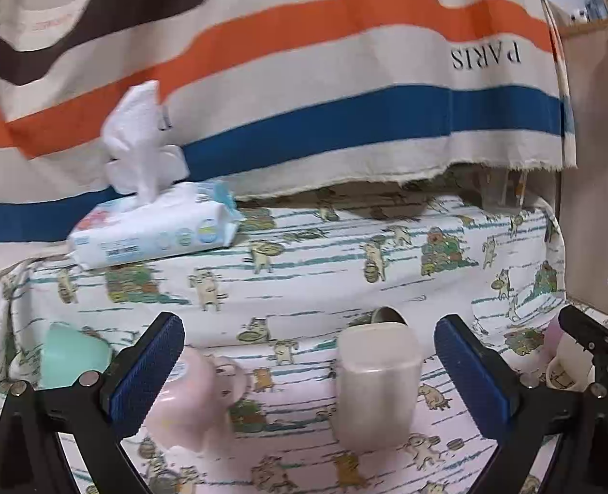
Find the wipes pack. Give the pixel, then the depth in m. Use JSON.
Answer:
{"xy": [154, 235], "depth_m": 0.292}

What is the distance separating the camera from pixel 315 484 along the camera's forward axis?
19.0 cm

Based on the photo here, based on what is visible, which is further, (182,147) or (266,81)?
(182,147)

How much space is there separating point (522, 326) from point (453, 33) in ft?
1.524

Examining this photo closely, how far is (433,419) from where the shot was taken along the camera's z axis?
0.241 m

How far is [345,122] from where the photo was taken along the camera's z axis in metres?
0.346

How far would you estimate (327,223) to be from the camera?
0.411m

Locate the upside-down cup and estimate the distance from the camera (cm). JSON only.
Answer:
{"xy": [379, 392], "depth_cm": 19.7}

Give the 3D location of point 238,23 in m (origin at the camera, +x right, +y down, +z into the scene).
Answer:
(-0.083, -0.275, 0.286)

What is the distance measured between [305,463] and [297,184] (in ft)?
1.083

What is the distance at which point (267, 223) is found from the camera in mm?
416

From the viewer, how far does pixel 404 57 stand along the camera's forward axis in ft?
0.909

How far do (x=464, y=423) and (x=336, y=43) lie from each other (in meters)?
0.449

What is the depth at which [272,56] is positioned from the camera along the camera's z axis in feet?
1.013

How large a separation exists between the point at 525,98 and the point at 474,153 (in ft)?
0.400

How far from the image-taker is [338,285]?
1.134ft

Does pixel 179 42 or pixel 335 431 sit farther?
pixel 179 42

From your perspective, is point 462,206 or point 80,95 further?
point 462,206

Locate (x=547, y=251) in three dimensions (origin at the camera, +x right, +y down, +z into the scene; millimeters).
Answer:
(473, 18, 435)

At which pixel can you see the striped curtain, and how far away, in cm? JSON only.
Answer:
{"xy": [309, 90], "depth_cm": 33.0}
